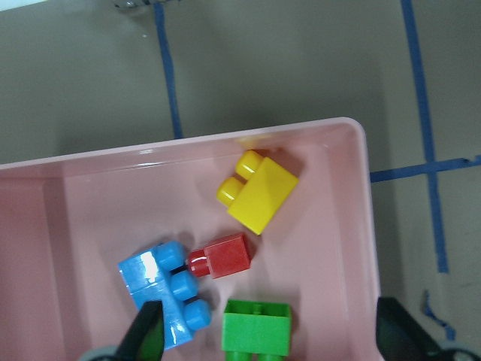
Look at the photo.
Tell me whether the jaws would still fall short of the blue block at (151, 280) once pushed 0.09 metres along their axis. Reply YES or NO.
YES
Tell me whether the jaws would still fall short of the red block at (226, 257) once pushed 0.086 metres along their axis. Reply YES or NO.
YES
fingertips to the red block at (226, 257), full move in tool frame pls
0.027 metres left, 0.032 metres down and 0.164 metres forward
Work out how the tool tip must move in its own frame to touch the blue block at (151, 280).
0.098 metres left, 0.055 metres down and 0.164 metres forward
